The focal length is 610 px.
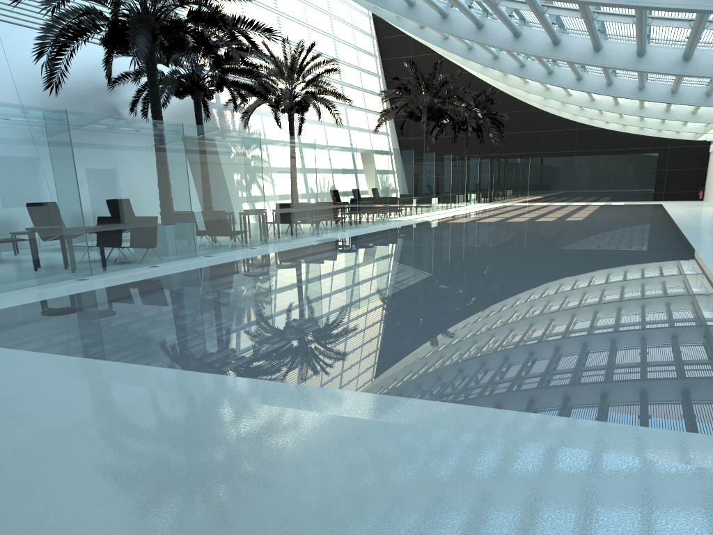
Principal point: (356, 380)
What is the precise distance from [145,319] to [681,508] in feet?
19.8

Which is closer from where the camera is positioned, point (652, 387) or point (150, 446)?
point (150, 446)

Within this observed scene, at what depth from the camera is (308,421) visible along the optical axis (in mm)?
3800

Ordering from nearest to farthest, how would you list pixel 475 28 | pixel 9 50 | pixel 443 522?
pixel 443 522 < pixel 475 28 < pixel 9 50

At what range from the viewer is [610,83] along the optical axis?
19.0 meters

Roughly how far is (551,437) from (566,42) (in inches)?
554

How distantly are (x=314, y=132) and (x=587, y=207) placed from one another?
14.4 m

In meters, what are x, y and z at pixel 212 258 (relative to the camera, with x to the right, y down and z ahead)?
(-3.04, -2.59, 12.85)

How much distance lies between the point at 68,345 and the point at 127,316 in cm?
138

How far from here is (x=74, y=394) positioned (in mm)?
4414

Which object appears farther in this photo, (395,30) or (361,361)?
(395,30)

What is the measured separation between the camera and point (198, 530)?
8.61ft

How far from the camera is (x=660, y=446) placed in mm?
3392

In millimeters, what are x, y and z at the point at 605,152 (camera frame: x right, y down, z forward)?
(14910, -13627, 36360)

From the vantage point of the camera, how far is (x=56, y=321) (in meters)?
7.13

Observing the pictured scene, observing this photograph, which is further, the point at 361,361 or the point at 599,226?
the point at 599,226

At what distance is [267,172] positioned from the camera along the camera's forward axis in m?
15.1

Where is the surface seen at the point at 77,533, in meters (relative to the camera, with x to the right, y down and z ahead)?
(-1.21, 0.66, 2.63)

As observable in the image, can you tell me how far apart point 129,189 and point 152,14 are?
13.3 ft

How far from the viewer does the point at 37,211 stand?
30.9 ft

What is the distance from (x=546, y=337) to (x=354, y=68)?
35.3 m

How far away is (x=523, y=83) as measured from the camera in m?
25.7

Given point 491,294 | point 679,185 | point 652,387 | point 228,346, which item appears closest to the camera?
point 652,387
